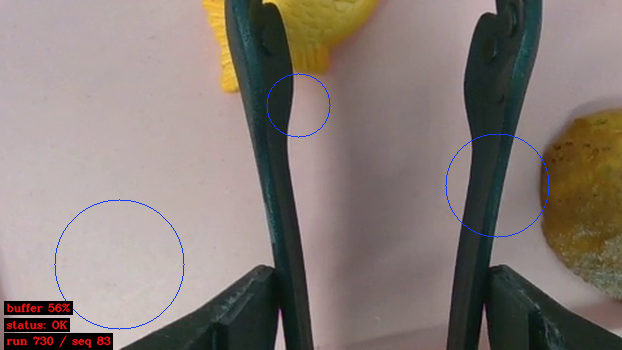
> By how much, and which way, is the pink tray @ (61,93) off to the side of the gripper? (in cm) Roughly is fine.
10cm left.
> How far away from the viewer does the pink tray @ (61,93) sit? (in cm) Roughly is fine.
17cm.
